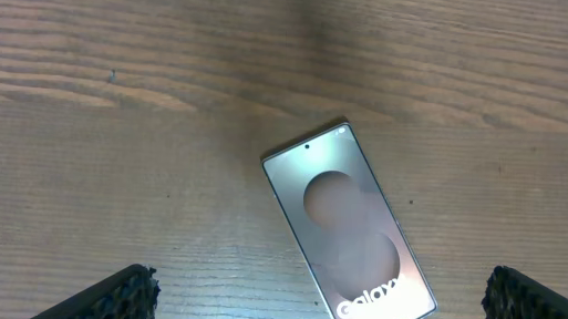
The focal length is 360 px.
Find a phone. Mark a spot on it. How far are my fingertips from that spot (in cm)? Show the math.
Where the fingertips would meet: pixel (320, 288), depth ≈ 9.5 cm
Phone: pixel (367, 273), depth ≈ 27.2 cm
Forward = object depth - fingertip depth = 27.2 - 9.5 = 17.7 cm
Right of the fingertips ≈ 3.4 cm
Down from the fingertips ≈ 5.1 cm
Distance = √(forward² + right² + down²) = √(17.7² + 3.4² + 5.1²) = 18.7 cm
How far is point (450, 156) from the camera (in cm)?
30.3
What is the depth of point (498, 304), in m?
0.096
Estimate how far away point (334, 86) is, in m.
0.297
